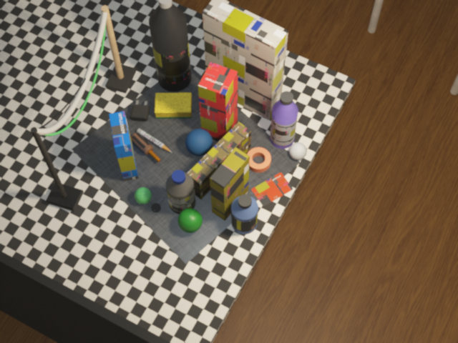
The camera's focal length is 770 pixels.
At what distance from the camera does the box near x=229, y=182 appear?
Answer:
165 centimeters.
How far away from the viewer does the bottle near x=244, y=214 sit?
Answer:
170 centimeters.
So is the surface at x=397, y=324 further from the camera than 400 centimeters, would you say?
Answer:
No.
